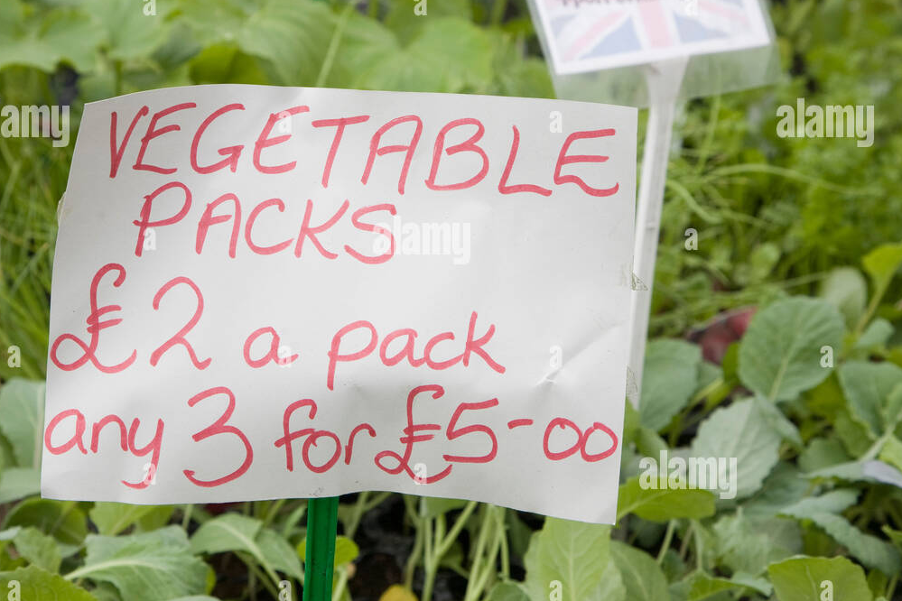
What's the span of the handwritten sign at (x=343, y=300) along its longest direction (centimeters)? 28.2
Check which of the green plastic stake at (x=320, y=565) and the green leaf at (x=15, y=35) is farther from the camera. green leaf
